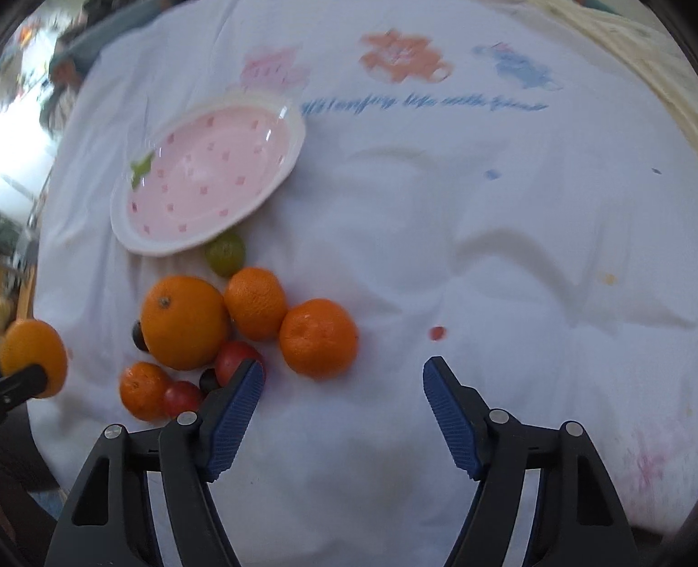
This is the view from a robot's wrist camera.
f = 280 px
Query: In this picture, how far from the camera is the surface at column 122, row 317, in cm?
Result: 17.6
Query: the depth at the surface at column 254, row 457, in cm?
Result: 13.6
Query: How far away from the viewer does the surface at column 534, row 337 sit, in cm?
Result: 15.0
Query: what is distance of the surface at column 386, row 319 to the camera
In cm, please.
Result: 16.5
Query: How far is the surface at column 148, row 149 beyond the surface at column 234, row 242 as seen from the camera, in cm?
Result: 3.7
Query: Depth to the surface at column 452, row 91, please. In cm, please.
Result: 22.2
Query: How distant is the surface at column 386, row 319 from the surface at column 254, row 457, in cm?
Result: 11.6
